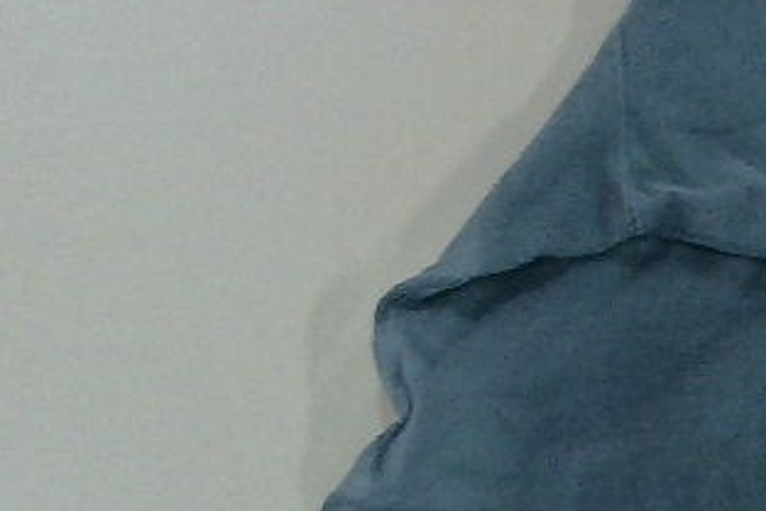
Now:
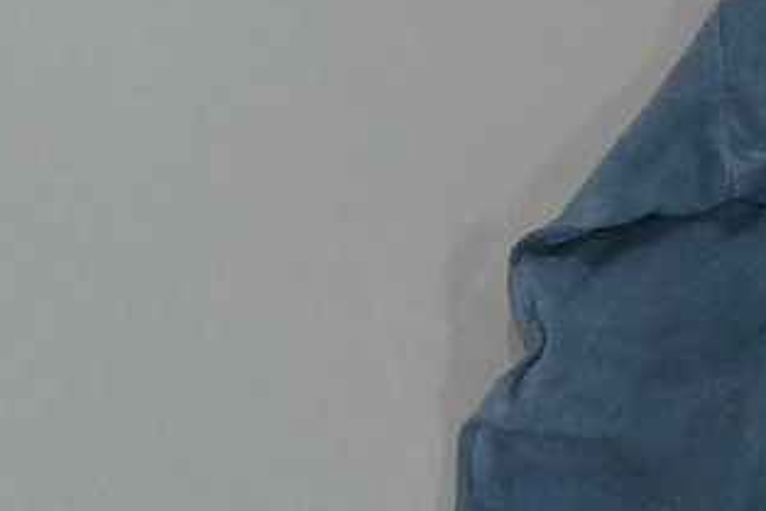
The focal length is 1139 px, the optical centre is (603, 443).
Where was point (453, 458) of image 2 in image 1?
out of view
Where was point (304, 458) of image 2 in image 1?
out of view
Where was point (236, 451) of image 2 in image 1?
out of view
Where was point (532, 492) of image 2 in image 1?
out of view
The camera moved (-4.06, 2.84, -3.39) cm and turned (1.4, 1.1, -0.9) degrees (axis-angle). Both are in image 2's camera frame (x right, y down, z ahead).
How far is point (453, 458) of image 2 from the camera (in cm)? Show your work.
In image 1: out of view, so can't triangulate
Estimated depth ≈ 34.9 cm
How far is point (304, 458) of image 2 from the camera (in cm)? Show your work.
In image 1: out of view, so can't triangulate
Estimated depth ≈ 33.3 cm
